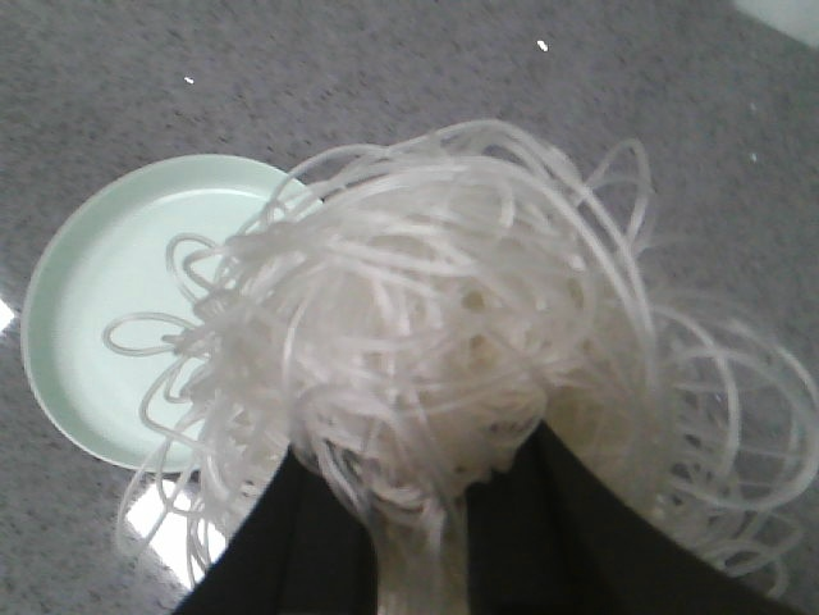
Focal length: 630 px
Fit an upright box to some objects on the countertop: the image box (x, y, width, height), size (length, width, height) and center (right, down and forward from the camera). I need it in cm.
light green plate: [22, 155, 263, 313], [18.3, 10.6, 1.8], [-15.9, -1.4, 36.6] cm

